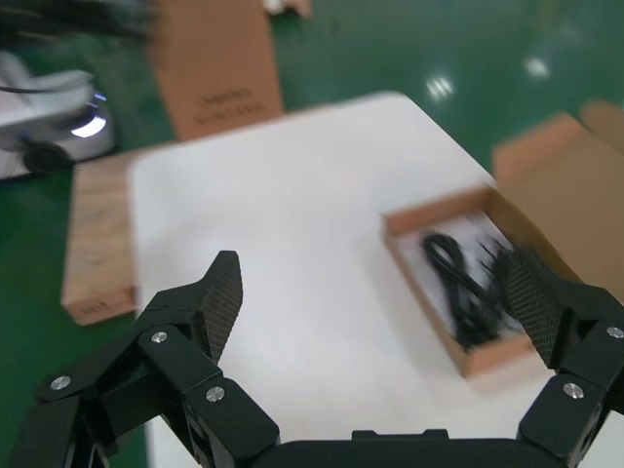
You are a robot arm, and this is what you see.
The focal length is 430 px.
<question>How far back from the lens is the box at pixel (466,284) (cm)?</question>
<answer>approx. 52.7 centimetres</answer>
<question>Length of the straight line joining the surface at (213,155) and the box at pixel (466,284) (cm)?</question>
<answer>approx. 54.7 centimetres</answer>
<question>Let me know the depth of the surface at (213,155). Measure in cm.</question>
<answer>approx. 84.7 centimetres</answer>
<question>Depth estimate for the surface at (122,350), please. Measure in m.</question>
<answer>approx. 0.101 metres</answer>
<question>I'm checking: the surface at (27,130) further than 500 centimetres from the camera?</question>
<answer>no</answer>
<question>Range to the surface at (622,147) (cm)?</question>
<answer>approx. 55.6 centimetres</answer>
